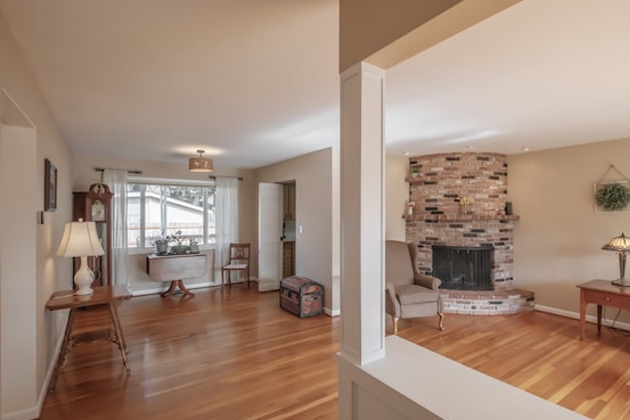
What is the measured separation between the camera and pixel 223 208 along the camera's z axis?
253 inches

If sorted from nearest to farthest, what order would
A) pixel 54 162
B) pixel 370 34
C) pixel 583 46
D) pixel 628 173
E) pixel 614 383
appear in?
pixel 370 34, pixel 583 46, pixel 614 383, pixel 54 162, pixel 628 173

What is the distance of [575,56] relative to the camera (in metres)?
1.85

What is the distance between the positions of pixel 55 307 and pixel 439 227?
4733 mm

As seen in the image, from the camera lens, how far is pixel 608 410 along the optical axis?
89.4 inches

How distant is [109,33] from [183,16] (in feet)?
1.59

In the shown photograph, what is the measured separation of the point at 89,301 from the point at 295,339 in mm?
2038

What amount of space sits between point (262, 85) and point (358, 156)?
1.41 metres

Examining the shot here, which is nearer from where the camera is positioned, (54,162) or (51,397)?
(51,397)

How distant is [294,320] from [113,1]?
3.80 metres

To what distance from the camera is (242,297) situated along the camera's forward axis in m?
5.55

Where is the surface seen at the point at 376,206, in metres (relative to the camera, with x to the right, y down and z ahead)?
(0.27, -0.01, 1.37)

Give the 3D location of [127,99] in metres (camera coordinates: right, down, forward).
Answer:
(-1.57, -0.92, 2.74)

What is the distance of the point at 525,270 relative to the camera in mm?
4807

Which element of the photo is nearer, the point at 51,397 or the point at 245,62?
the point at 245,62

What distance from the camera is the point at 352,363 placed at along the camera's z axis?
135cm

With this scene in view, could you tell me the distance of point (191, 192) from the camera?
6393mm

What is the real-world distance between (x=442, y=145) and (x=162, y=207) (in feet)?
16.5

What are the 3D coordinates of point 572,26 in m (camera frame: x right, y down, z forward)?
(1.27, -0.90, 1.56)

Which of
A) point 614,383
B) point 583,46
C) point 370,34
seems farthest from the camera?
point 614,383

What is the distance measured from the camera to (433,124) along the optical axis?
335 cm

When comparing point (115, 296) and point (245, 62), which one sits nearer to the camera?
point (245, 62)

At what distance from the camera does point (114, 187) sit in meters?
5.46
